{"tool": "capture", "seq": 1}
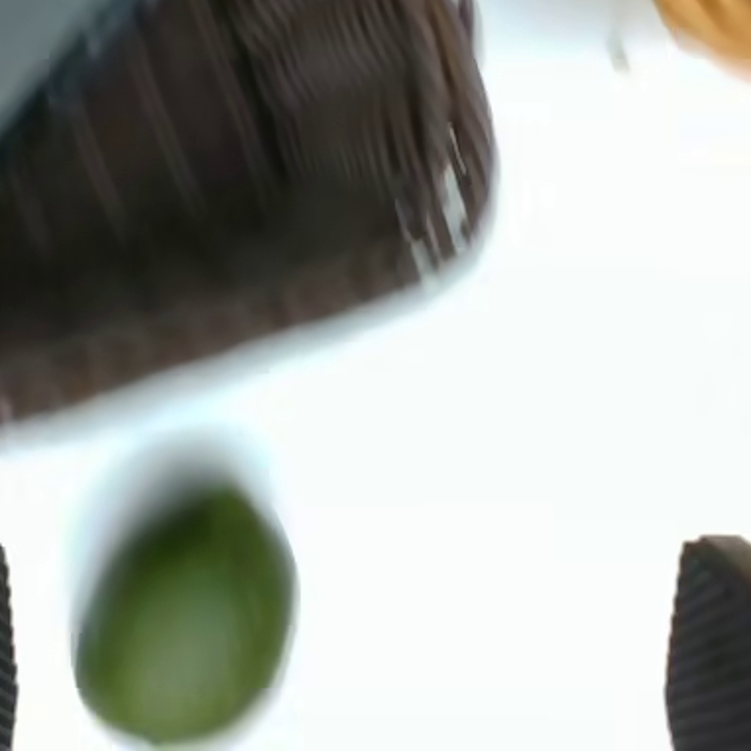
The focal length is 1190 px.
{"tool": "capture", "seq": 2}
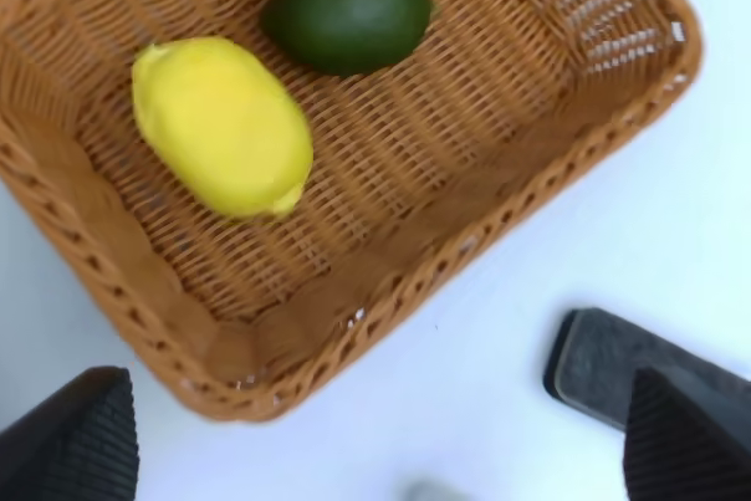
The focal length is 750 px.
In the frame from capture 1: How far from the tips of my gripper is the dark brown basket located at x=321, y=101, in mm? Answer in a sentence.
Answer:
The Euclidean distance from the gripper fingertips to the dark brown basket located at x=321, y=101 is 192mm.
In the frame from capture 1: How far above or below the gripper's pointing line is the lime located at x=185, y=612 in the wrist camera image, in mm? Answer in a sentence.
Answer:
The TCP, moving up or down in the tool frame to center on the lime located at x=185, y=612, needs to go 122mm down.
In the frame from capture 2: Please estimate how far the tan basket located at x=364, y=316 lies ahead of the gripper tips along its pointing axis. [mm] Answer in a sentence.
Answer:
The fingertips would draw even with the tan basket located at x=364, y=316 after a forward move of 155mm.
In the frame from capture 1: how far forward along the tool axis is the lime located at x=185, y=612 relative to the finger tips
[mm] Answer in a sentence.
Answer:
Ignoring sideways offset, the lime located at x=185, y=612 is ahead of the fingertips along the tool axis by 149mm.
